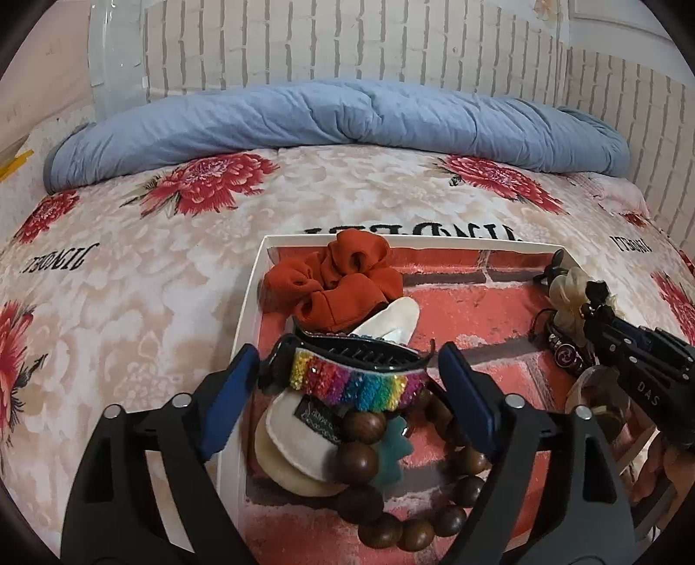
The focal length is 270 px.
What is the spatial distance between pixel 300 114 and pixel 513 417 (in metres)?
0.58

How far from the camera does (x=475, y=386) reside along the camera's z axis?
0.08 meters

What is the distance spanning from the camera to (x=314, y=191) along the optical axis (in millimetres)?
354

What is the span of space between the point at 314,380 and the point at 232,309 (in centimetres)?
12.3

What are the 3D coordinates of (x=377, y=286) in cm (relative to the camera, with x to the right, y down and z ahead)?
(2.0, 0.7, 17.8)

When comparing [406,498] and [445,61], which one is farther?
[445,61]

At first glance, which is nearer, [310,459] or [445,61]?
[310,459]

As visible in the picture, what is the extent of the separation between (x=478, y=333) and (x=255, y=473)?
0.594 ft

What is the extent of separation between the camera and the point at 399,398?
101mm

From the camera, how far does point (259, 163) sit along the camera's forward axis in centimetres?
45.2

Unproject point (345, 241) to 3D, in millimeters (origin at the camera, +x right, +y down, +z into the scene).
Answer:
(-1, -24, 183)

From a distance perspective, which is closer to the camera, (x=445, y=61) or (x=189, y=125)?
(x=189, y=125)

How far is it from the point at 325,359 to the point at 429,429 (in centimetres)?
8.6

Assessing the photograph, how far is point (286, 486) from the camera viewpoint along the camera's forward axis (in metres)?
0.09

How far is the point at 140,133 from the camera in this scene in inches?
16.54

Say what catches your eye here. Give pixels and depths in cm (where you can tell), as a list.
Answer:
- wooden bead bracelet [365,461]
- cream flower clip [569,300]: 17.7 cm
- white box [254,283]: 17.6 cm
- floral bedspread [130,283]: 20.5 cm
- orange scrunchie [335,283]: 18.0 cm
- rolled blue quilt [348,117]: 49.2 cm

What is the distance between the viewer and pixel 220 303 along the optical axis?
0.20m

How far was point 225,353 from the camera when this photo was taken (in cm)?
16.7
